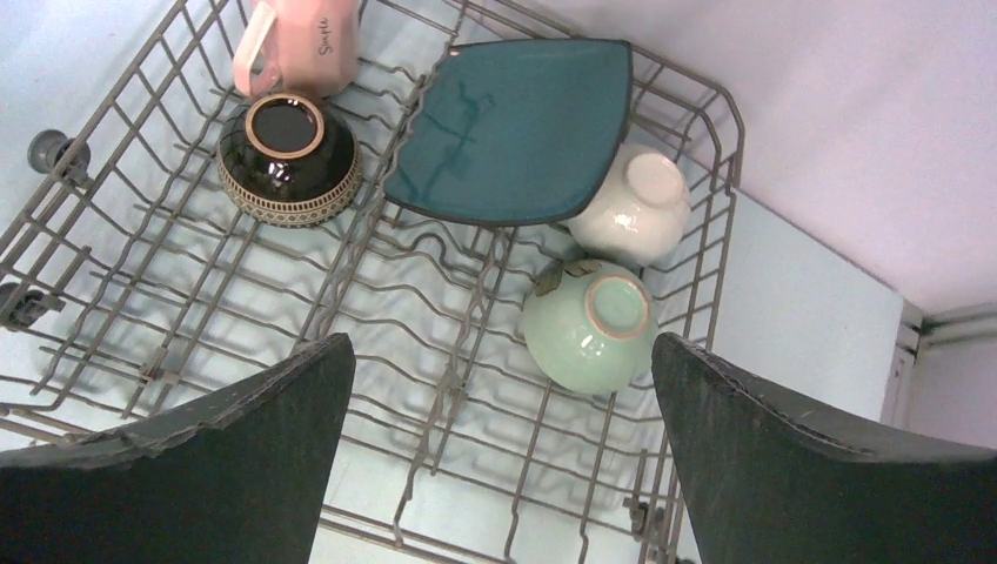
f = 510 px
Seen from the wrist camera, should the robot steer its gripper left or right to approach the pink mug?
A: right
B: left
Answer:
B
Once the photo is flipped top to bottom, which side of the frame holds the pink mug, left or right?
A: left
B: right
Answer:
A
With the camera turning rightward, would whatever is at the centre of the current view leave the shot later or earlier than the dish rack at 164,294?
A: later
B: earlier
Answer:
A
